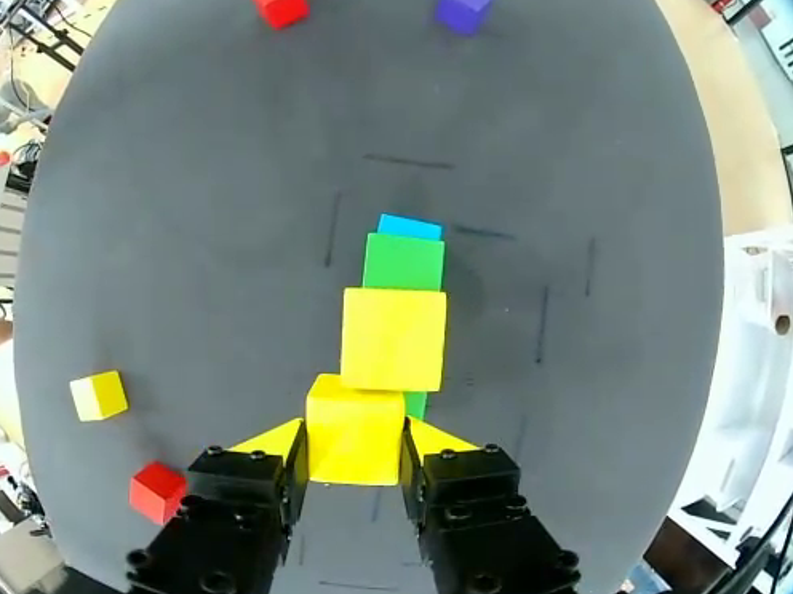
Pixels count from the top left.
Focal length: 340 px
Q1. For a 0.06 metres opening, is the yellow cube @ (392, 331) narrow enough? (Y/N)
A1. Y.

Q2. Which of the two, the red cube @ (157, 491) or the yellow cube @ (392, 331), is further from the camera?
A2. The red cube.

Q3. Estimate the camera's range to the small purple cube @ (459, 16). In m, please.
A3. 0.167 metres.

